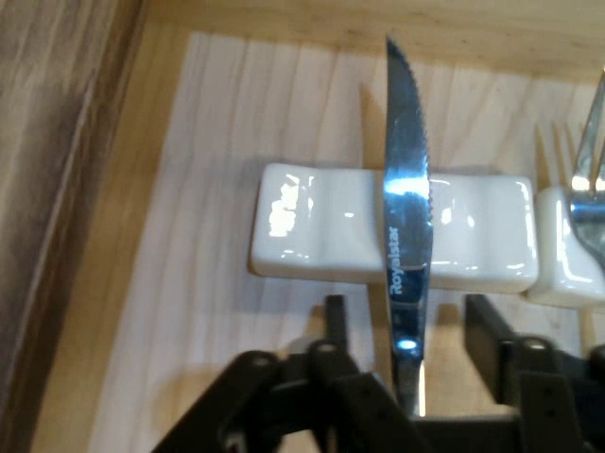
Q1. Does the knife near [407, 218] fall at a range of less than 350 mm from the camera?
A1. yep

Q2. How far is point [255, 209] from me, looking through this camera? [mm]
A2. Point [255, 209] sits about 237 mm away.

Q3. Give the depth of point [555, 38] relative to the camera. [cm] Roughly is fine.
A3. The camera is 22 cm from point [555, 38].

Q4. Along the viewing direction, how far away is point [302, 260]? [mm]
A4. Close to 212 mm.

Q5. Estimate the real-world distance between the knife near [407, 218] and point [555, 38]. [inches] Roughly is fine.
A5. roughly 4 in

